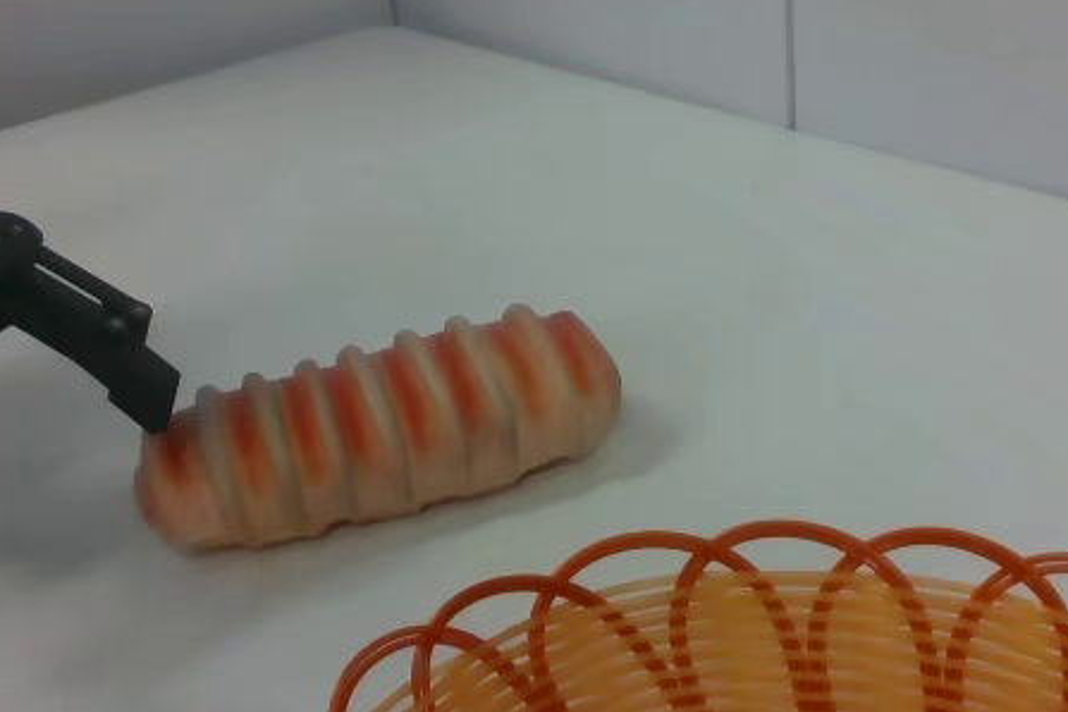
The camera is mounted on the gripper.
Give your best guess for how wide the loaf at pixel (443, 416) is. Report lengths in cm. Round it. Maybe 5 cm.
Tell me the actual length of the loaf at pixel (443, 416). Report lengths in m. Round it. It measures roughly 0.14 m.
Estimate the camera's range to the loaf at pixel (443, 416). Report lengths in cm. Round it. Close to 42 cm.
